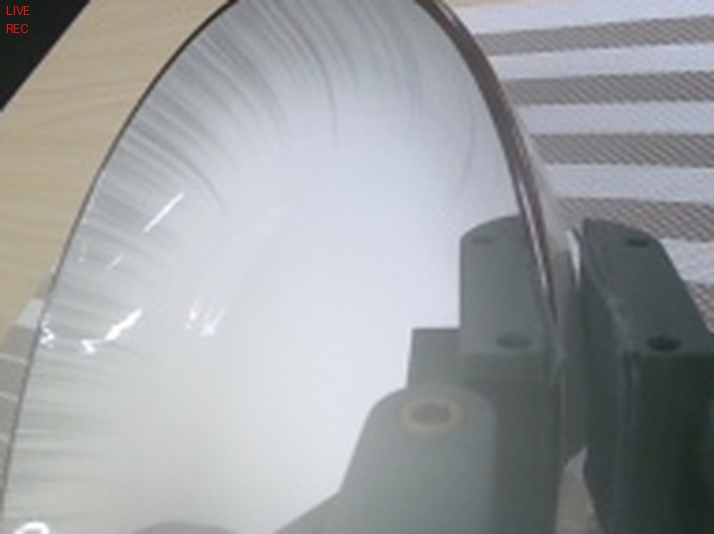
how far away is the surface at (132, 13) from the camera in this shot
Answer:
~16.9 inches.
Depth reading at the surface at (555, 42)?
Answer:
~9.9 inches.
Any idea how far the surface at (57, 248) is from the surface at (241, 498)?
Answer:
~7.4 inches.
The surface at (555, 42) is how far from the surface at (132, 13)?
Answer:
~10.1 inches.
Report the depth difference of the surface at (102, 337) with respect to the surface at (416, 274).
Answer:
~1.8 inches.
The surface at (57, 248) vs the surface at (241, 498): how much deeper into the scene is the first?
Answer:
~6.1 inches.
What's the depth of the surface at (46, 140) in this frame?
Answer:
~15.6 inches.
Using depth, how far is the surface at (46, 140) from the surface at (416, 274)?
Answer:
~11.2 inches.
